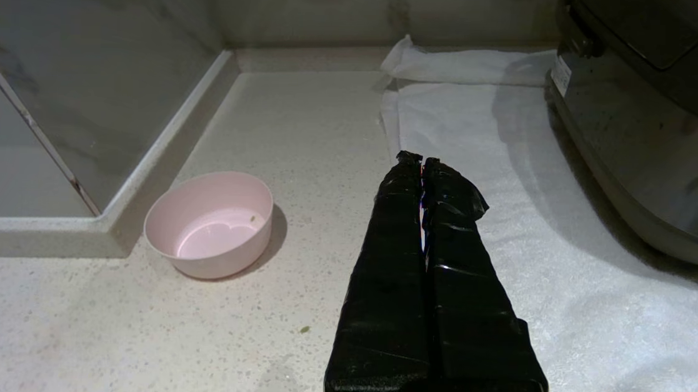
Pushing it away from the image centre, which direction does the small pale pink bowl seen at (210, 219) go: left or right?
left
Would it be wrong to say the white cloth seen at (654, 326) is in the left half of the picture?
yes
